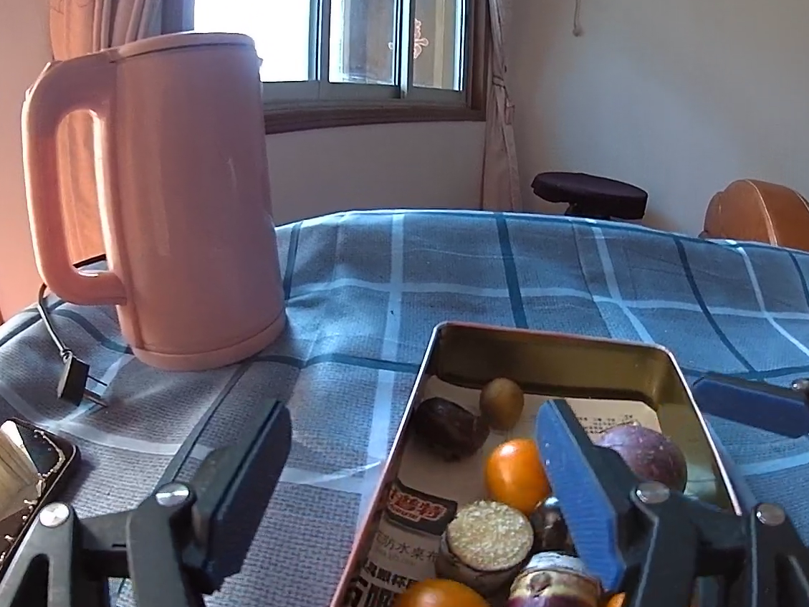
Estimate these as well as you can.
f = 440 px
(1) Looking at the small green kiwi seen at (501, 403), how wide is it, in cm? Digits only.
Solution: 2.6
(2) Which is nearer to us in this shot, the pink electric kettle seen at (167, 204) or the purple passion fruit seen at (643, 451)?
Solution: purple passion fruit
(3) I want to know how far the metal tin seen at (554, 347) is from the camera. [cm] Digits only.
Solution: 25.0
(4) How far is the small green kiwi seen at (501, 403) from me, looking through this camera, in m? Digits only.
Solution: 0.235
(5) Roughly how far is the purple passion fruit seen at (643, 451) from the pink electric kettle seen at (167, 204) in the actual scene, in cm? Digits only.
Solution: 30.0
